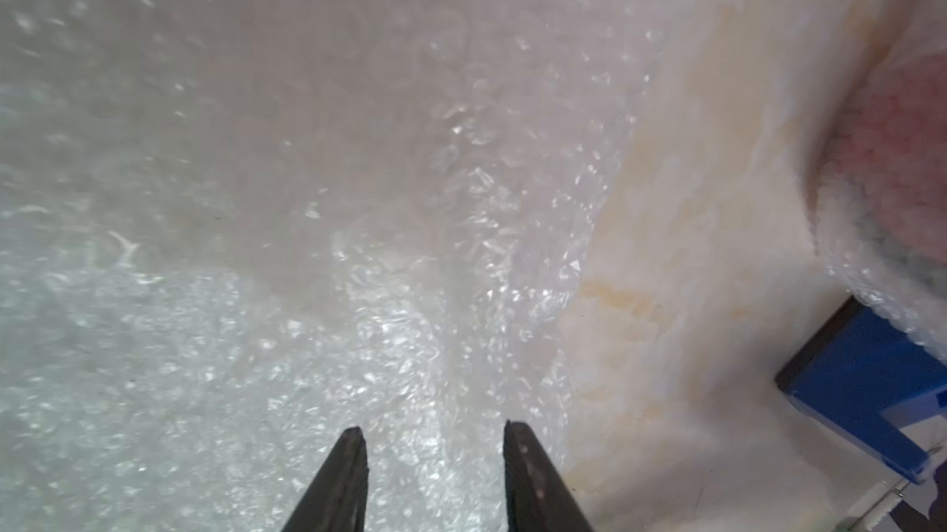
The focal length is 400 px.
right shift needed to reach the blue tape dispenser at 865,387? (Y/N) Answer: Y
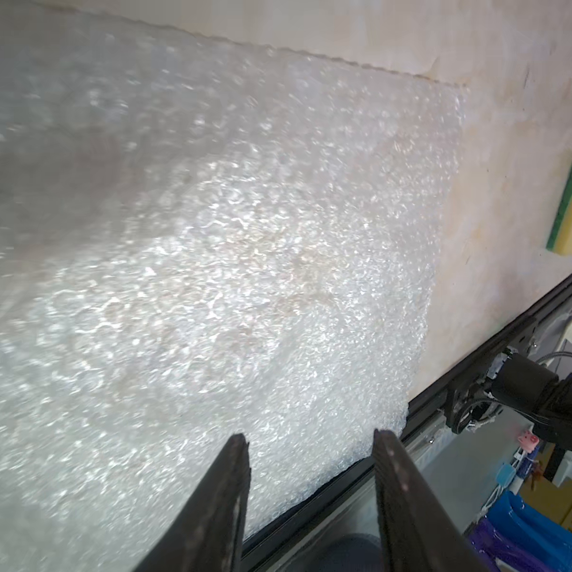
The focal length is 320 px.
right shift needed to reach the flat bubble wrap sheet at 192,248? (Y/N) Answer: N
